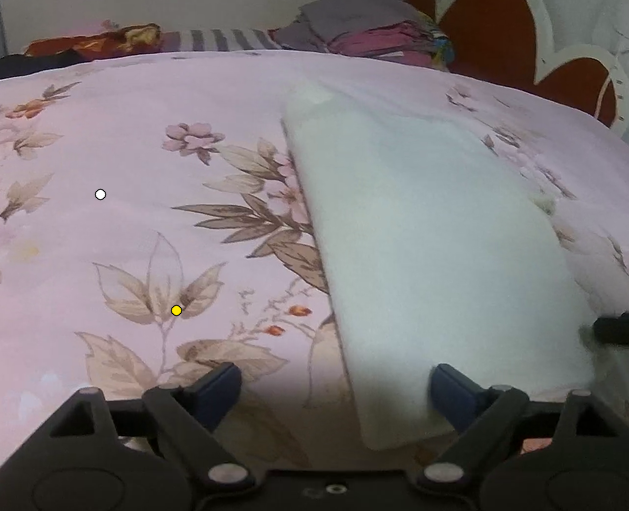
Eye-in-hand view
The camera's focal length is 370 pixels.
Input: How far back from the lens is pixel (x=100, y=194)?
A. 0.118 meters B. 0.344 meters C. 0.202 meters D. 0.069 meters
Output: C
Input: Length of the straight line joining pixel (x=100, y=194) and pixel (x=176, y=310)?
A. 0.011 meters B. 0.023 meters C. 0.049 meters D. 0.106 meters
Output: D
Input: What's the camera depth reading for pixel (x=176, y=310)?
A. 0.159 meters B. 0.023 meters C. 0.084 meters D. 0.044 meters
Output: A
